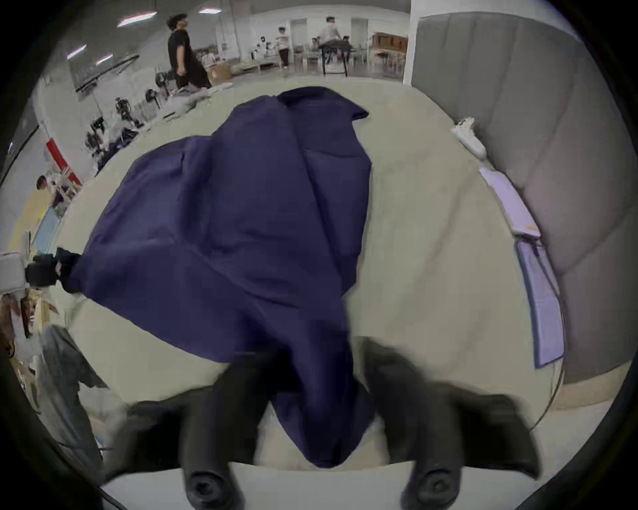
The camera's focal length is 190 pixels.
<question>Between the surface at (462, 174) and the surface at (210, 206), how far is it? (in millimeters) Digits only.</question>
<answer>345</answer>
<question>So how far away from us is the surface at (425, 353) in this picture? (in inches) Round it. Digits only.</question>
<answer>5</answer>
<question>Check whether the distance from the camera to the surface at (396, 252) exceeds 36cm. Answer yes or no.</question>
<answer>no</answer>
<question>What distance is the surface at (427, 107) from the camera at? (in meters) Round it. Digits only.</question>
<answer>0.39</answer>
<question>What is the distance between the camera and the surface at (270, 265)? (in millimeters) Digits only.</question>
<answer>136</answer>
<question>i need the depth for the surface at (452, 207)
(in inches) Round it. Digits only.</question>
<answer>8</answer>
